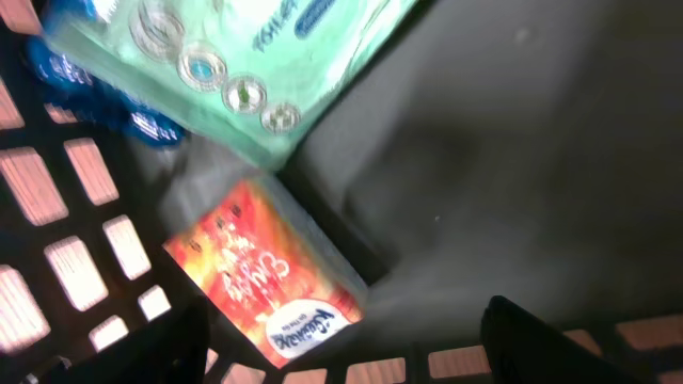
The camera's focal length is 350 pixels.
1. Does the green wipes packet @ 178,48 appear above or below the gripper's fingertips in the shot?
In the shot, the green wipes packet @ 178,48 is above the gripper's fingertips.
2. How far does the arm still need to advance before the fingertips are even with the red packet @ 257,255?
48 mm more.
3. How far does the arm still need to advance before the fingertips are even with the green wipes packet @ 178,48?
64 mm more.
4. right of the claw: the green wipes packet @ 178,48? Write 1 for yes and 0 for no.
0
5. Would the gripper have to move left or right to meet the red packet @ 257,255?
I'd say left.
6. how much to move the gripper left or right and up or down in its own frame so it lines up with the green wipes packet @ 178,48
It's 59 mm left and 64 mm up.
